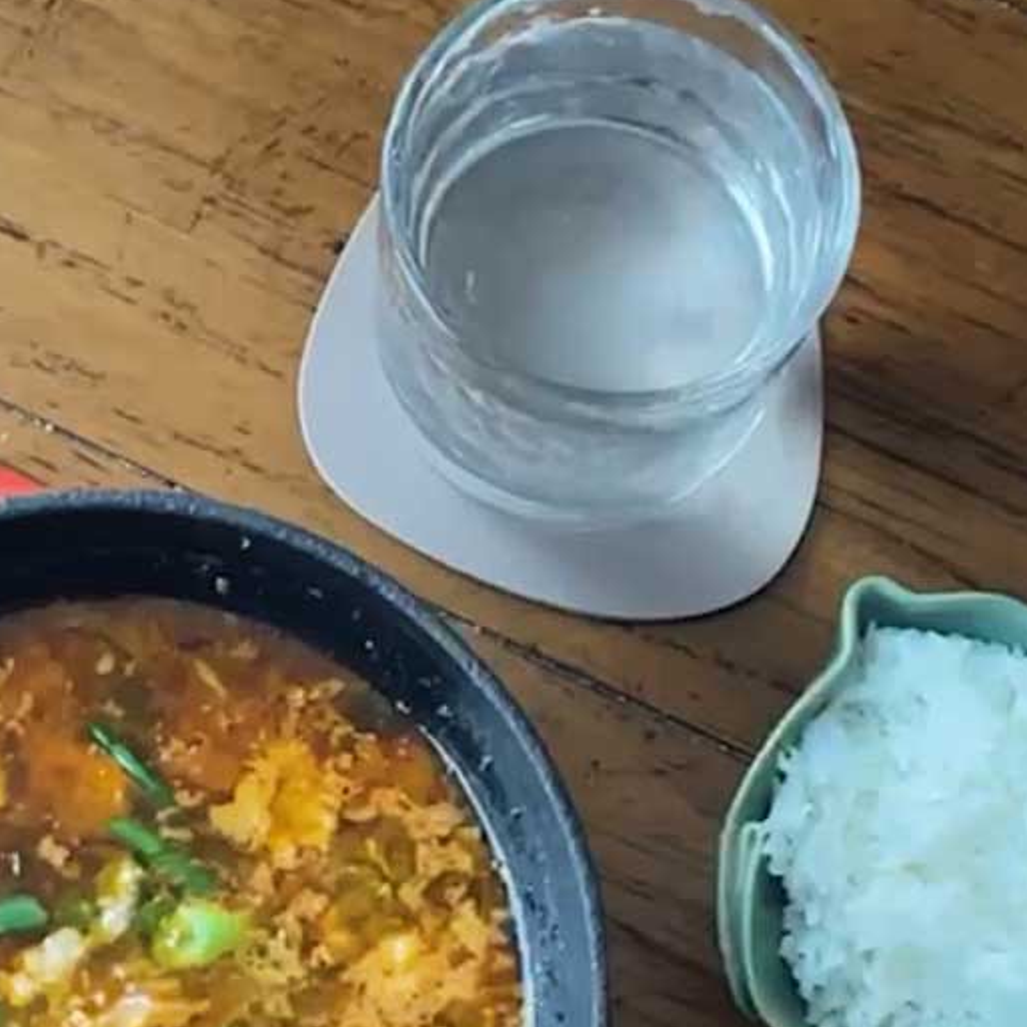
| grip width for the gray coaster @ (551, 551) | 8.5cm |
